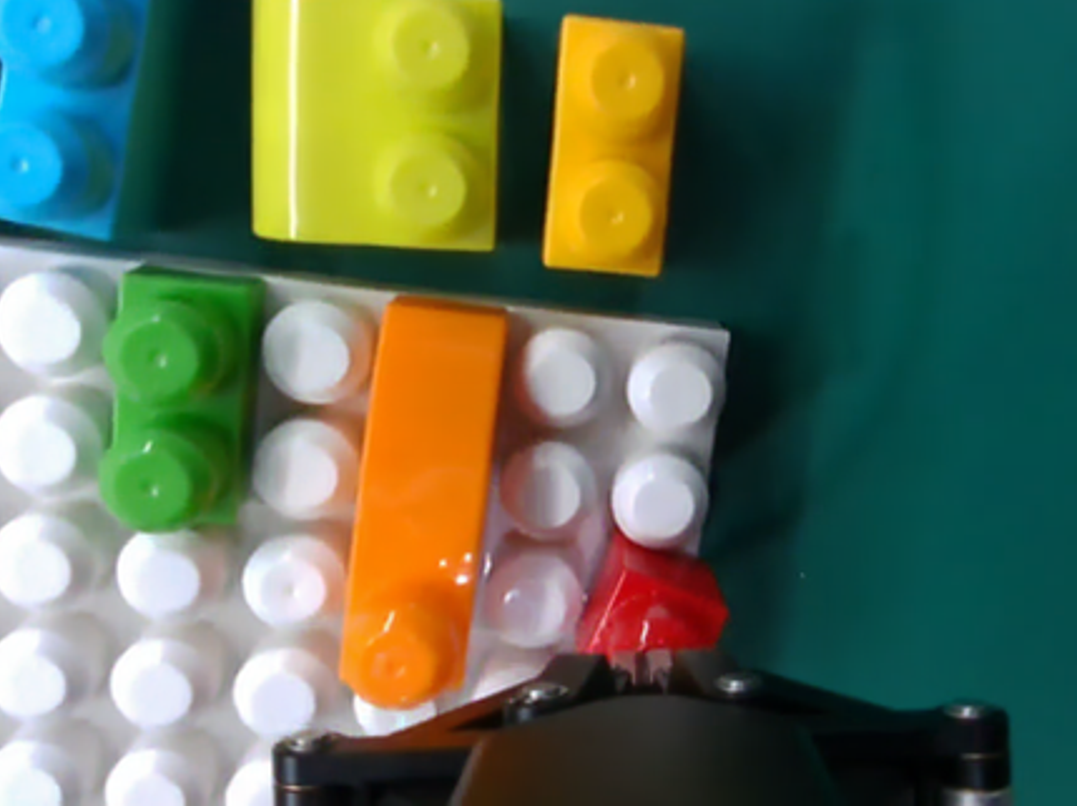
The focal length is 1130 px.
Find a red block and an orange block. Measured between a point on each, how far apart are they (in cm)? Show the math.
Red block: pixel (653, 601), depth ≈ 29.9 cm
Orange block: pixel (423, 498), depth ≈ 29.0 cm
Offset across the image ≈ 6.5 cm
Depth offset = 29.9 - 29.0 = 0.9 cm
Straight-line distance = sqrt(offset across the image^2 + depth offset^2) = sqrt(6.5^2 + 0.9^2) = 6.6 cm
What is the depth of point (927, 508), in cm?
36.9
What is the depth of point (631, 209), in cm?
28.2
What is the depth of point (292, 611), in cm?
30.9
